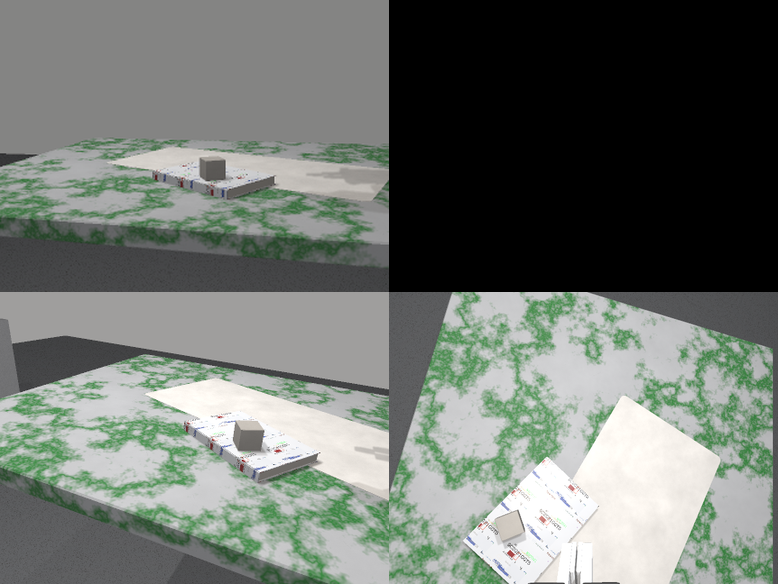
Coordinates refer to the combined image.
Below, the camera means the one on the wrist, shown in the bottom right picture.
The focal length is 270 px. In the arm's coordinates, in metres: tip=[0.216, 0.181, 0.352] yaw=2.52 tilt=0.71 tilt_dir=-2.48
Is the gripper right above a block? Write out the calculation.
Block: at (510, 525)
Spot straight below the gripper: (547, 514)
Gap right in the picture ≈ -0.051 m
Gap up in the picture ≈ -0.012 m
Picture right, in the arm's axes = (cos(yaw), sin(yaw)) = (cos(2.52), sin(2.52)) = (-0.813, 0.582)
Picture up, in the arm's axes = (-sin(yaw), cos(yaw)) = (-0.582, -0.813)
Move = gap right · picture right + gap up · picture up = -0.051 · (-0.813, 0.582) + (-0.012) · (-0.582, -0.813) = (0.048, -0.020) m
New position = tip + move = (0.216, 0.181) + (0.048, -0.020) = (0.264, 0.161) m
Distance to move = √(0.048² + (-0.020)²) = 0.052 m
Lined up (within 0.02 m)? 0.052 ≥ 0.02, so no
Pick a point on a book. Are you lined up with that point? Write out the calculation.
Book: at (543, 522)
Spot straight below the gripper: (547, 514)
Gap right in the picture ≈ -0.005 m
Gap up in the picture ≈ -0.013 m
Picture right, in the arm's axes = (cos(yaw), sin(yaw)) = (cos(2.52), sin(2.52)) = (-0.813, 0.582)
Picture up, in the arm's axes = (-sin(yaw), cos(yaw)) = (-0.582, -0.813)
Move = gap right · picture right + gap up · picture up = -0.005 · (-0.813, 0.582) + (-0.013) · (-0.582, -0.813) = (0.012, 0.008) m
New position = tip + move = (0.216, 0.181) + (0.012, 0.008) = (0.228, 0.189) m
Distance to move = √(0.012² + 0.008²) = 0.014 m
Lined up (within 0.02 m)? 0.014 < 0.02, so yes
